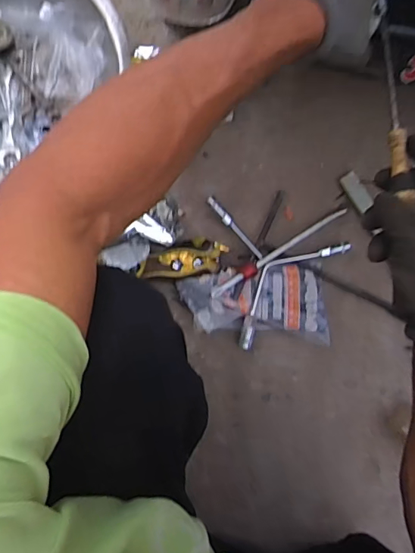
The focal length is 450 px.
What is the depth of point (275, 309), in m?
0.665
